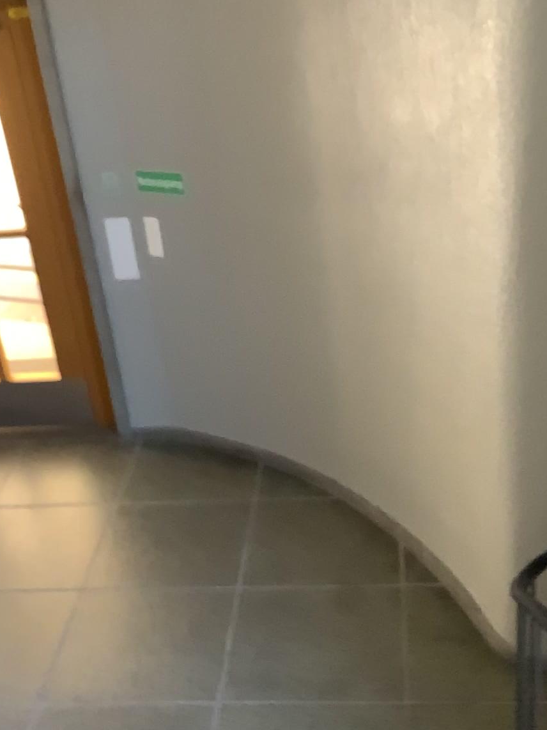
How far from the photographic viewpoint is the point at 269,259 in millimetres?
4796

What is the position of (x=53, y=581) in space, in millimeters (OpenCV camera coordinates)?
(-1018, 1004, 4686)

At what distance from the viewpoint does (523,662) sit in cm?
276

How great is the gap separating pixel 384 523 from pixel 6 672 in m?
1.84

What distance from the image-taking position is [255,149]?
4576mm

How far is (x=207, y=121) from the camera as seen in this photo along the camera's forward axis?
471 centimetres

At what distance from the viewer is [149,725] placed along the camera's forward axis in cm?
387

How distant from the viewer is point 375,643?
4158 mm

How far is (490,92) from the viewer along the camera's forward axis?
3.18 meters

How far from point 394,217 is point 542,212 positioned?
0.92 meters

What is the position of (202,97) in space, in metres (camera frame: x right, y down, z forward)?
(-0.32, -1.21, 4.66)

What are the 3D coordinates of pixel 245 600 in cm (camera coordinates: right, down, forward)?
(-12, 104, 447)

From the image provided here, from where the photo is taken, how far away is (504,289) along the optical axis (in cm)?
333

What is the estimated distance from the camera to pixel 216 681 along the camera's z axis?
160 inches

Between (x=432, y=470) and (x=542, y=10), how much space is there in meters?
1.97
